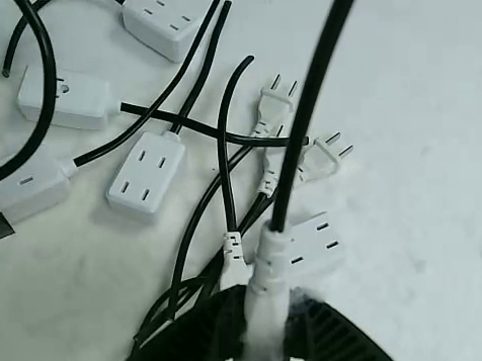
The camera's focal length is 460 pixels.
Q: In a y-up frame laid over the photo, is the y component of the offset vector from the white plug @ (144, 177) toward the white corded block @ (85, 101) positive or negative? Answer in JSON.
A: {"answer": "positive"}
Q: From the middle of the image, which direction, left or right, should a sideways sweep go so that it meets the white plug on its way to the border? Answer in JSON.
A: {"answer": "left"}
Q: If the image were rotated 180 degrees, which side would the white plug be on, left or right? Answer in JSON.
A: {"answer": "right"}
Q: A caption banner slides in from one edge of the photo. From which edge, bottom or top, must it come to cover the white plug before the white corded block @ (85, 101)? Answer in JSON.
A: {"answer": "bottom"}
